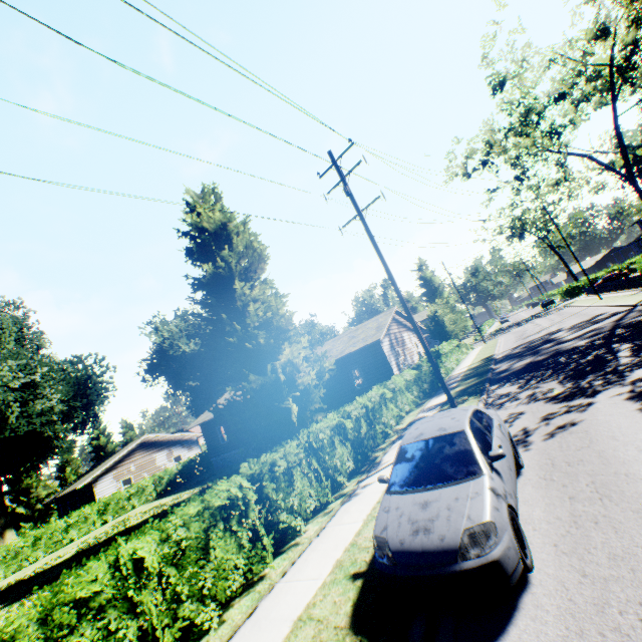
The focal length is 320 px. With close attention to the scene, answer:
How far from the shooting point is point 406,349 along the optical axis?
25.4 m

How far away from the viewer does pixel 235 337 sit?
2025 cm

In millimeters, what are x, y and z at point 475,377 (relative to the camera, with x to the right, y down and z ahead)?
(9204, 3366, 19062)

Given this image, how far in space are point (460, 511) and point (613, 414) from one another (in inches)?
226

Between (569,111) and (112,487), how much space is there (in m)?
51.8

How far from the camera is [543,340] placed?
906 inches

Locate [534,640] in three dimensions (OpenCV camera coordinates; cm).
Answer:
(216, 323, 325)

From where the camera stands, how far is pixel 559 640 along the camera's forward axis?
10.3 feet

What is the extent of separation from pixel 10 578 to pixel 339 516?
25334 mm

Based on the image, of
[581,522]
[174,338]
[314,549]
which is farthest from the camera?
[174,338]

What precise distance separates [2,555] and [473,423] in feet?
99.0

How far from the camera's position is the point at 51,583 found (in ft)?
45.9

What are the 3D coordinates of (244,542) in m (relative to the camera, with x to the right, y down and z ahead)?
(-1.57, 4.52, 6.55)

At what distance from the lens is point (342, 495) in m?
9.59

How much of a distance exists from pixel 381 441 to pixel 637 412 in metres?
8.08

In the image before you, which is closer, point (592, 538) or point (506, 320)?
point (592, 538)

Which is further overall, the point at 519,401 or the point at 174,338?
the point at 174,338

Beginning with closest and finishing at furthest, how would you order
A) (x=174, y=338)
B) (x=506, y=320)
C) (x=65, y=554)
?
(x=65, y=554) < (x=174, y=338) < (x=506, y=320)

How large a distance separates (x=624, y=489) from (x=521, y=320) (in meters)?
63.1

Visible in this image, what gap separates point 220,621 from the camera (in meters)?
5.88

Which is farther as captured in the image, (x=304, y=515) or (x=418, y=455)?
(x=304, y=515)

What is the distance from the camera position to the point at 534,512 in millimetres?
5176

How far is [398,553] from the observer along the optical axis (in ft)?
13.7
